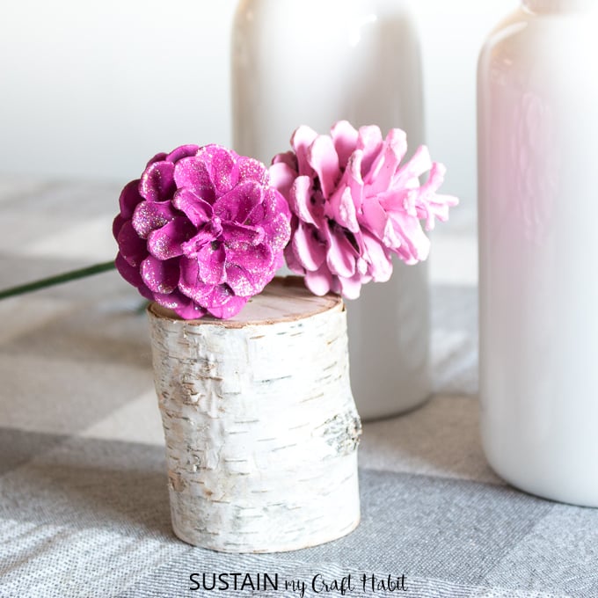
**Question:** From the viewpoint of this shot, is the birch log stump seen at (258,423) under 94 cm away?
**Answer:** yep

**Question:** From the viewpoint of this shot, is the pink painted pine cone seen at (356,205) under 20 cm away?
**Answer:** nope

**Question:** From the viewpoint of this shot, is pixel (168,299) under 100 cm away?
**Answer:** yep

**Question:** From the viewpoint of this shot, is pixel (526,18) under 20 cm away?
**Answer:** nope

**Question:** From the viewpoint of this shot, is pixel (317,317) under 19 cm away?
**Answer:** nope

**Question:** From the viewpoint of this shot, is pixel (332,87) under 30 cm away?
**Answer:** nope

